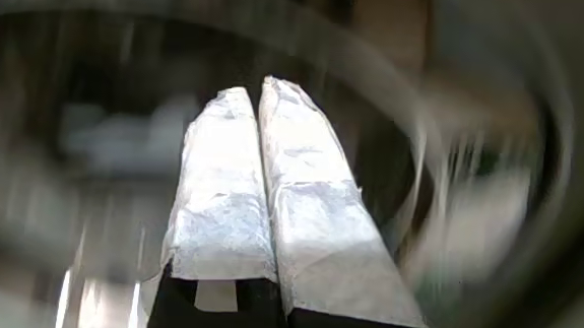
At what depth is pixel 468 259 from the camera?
49.7cm

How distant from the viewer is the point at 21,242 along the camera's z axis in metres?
0.535

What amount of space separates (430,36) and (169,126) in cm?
16.2

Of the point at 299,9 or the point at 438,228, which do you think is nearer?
the point at 299,9

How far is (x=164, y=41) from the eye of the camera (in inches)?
13.08

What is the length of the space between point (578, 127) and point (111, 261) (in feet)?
1.200

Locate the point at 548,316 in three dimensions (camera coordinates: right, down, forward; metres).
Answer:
(0.207, 0.123, 0.580)

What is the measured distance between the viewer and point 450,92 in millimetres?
355

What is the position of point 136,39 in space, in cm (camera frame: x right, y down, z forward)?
(-7.9, -6.4, 33.1)

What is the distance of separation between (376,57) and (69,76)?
0.166m

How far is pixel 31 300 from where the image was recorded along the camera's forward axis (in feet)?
1.961

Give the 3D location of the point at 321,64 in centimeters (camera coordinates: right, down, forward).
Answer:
(1.4, -5.1, 34.2)

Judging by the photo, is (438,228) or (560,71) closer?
(560,71)

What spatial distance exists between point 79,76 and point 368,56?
15.7 cm

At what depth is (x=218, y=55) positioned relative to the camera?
1.117 ft

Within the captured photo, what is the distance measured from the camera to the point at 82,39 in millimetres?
333

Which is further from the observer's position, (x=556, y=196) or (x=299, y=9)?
(x=556, y=196)

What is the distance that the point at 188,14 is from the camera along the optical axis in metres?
0.316

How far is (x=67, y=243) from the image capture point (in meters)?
0.533

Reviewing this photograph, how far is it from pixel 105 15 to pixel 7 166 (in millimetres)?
181

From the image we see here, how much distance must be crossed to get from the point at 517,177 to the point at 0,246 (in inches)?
15.98
